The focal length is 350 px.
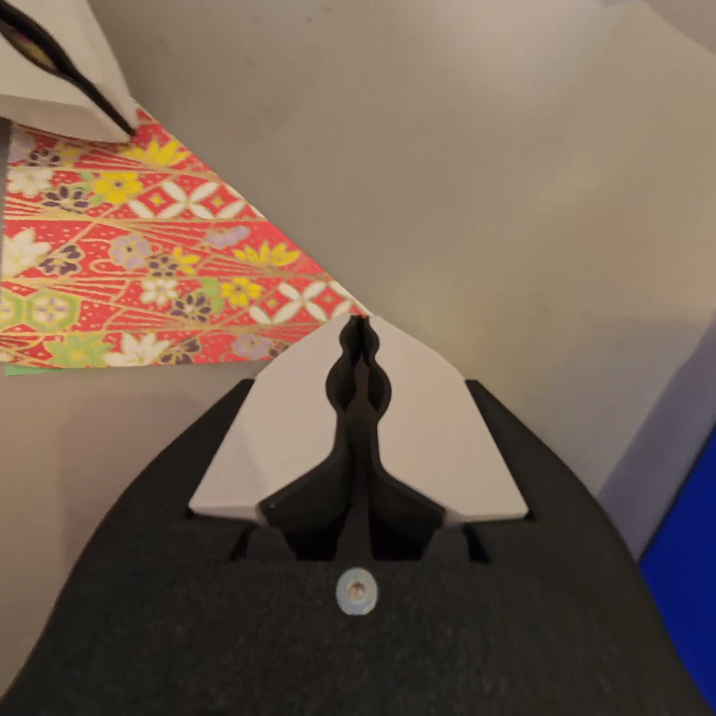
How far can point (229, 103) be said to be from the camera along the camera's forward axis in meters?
0.146

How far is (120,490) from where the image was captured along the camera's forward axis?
0.129 meters

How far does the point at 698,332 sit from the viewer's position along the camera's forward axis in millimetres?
164

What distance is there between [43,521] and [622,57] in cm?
32.8

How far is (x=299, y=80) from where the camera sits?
15.1 centimetres

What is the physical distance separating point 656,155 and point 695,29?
0.266 ft

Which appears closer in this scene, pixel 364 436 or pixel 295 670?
pixel 295 670

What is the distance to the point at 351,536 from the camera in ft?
0.451

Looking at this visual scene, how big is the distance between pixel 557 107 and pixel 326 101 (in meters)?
0.113

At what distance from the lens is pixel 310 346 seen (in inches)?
4.21

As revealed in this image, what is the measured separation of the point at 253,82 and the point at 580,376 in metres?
0.193

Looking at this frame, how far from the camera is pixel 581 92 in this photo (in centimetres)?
16.8

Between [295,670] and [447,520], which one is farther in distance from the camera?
[447,520]

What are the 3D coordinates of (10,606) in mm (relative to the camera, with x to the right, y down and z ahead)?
(-118, 84, 122)

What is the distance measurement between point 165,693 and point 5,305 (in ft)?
0.493

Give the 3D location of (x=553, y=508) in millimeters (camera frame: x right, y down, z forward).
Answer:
(36, 28, 65)

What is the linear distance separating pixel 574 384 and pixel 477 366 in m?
0.046

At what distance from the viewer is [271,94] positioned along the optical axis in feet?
0.489

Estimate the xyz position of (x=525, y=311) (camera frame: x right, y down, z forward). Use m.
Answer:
(0.075, -0.021, 0.155)

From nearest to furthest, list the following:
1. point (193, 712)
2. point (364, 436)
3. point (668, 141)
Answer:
point (193, 712) → point (364, 436) → point (668, 141)

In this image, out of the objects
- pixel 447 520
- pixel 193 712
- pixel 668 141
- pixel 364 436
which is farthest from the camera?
pixel 668 141

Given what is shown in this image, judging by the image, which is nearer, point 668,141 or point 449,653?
point 449,653

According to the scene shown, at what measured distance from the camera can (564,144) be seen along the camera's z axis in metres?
0.165
